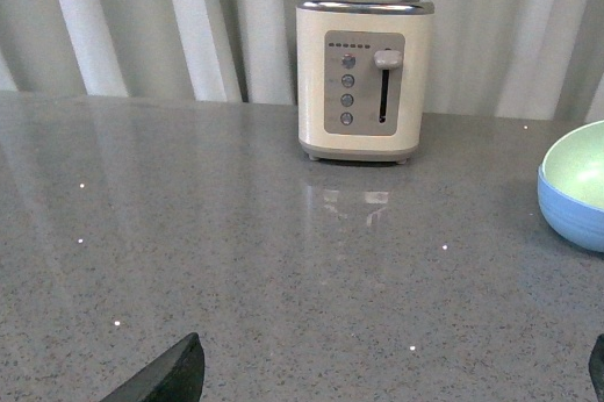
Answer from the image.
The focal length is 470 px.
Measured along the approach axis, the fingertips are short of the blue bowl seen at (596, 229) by 26.3 centimetres.
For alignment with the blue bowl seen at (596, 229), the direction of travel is right.
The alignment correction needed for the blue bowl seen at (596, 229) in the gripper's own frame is 19.6 centimetres to the right and 10.4 centimetres down.
